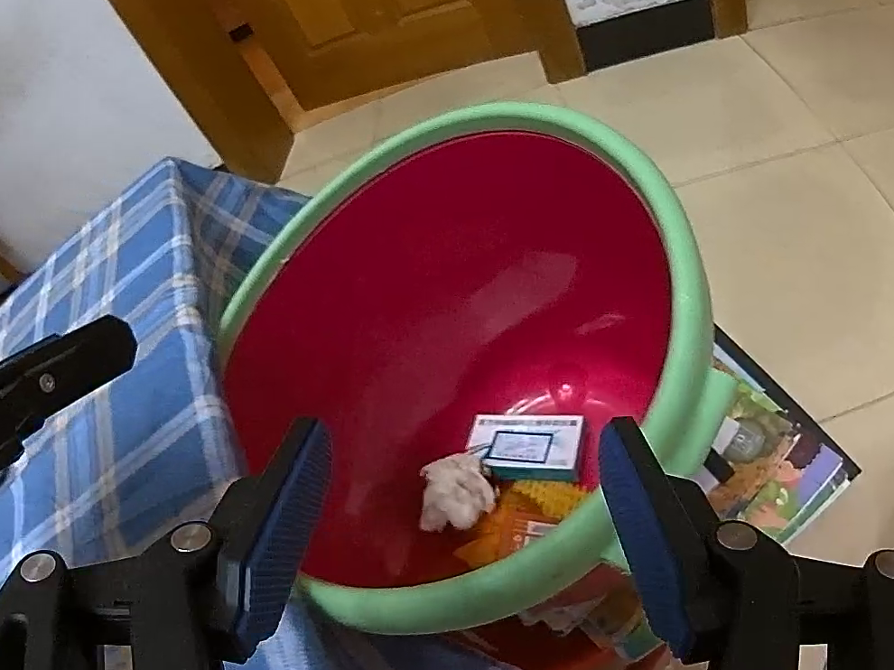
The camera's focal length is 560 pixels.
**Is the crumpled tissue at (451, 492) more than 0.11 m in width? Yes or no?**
no

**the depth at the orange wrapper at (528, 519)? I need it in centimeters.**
36.6 cm

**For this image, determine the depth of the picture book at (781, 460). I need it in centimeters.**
35.6 cm

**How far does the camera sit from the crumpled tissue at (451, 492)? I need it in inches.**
15.0 in

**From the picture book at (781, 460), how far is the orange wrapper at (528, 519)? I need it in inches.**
7.7 in

